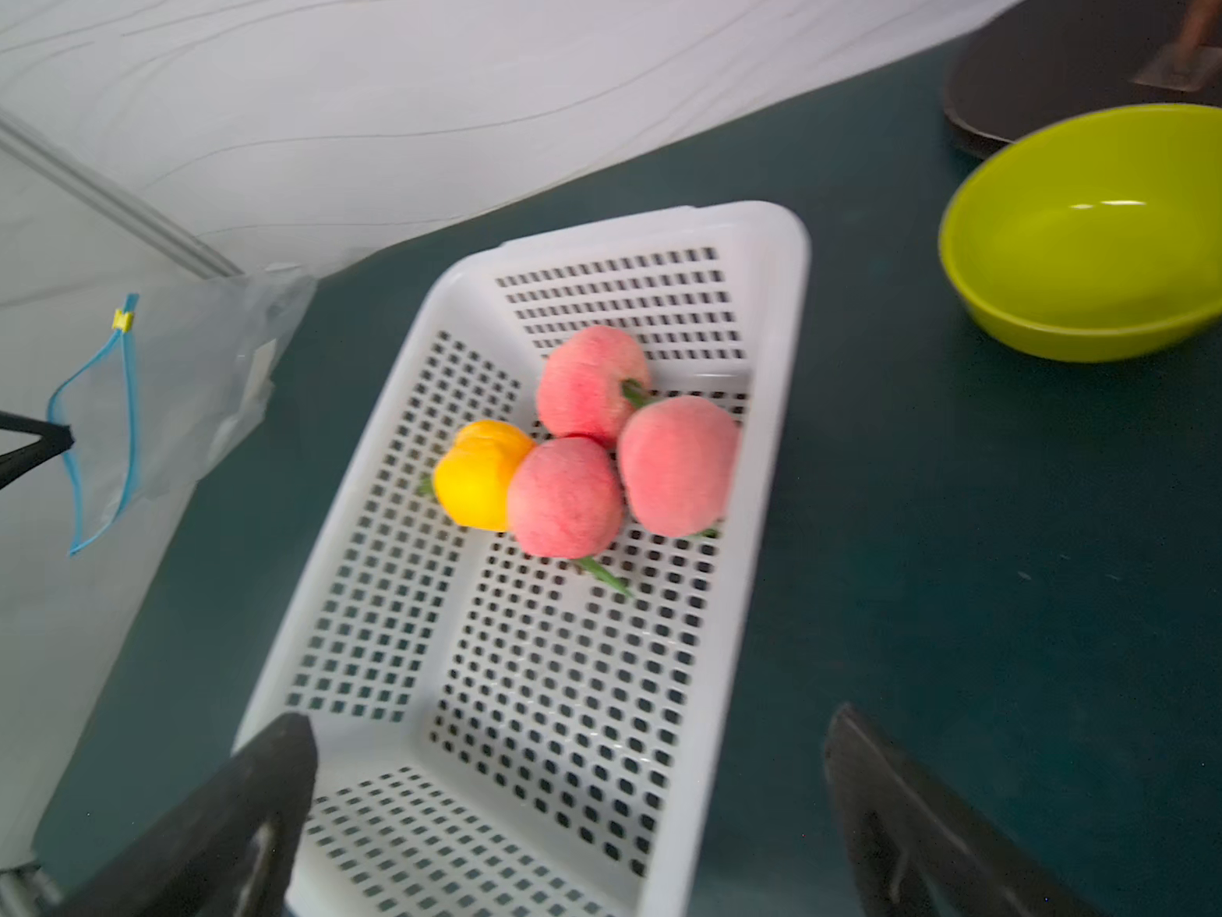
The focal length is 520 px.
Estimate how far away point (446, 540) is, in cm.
39.5
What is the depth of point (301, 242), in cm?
75.6
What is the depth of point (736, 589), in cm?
19.3
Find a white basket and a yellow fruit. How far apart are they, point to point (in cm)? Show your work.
White basket: pixel (515, 702), depth: about 33.3 cm
Yellow fruit: pixel (474, 472), depth: about 33.9 cm
Difference in the image plane: about 13.9 cm
Depth difference = 33.9 - 33.3 = 0.6 cm
Distance = sqrt(difference in the image plane^2 + depth difference^2) = sqrt(13.9^2 + 0.6^2) = 13.9 cm
